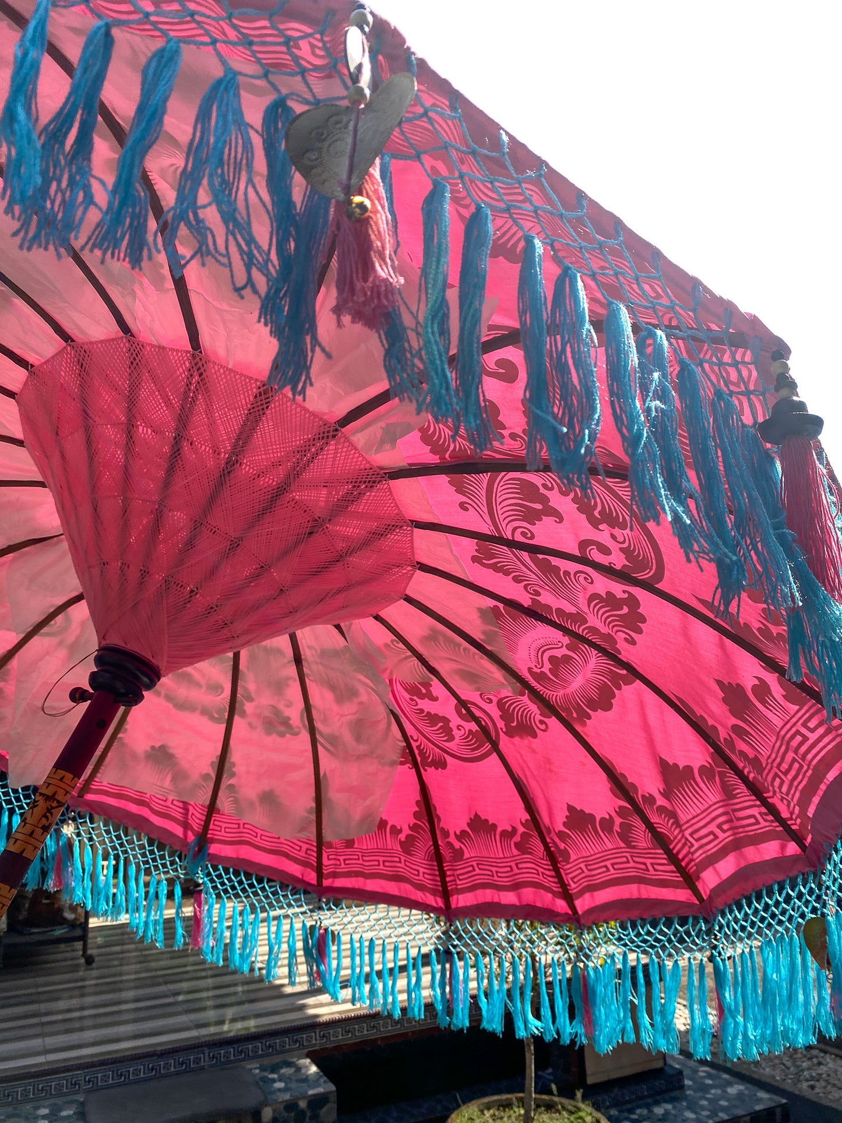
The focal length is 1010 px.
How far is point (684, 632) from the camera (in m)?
1.018
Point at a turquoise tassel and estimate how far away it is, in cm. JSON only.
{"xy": [710, 486], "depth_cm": 74.0}
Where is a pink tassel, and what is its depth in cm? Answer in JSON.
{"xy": [366, 259], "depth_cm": 63.4}
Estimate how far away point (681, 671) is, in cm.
104.9
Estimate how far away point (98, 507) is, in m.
0.907
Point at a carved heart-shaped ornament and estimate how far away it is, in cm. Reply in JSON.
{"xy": [337, 133], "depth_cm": 61.1}
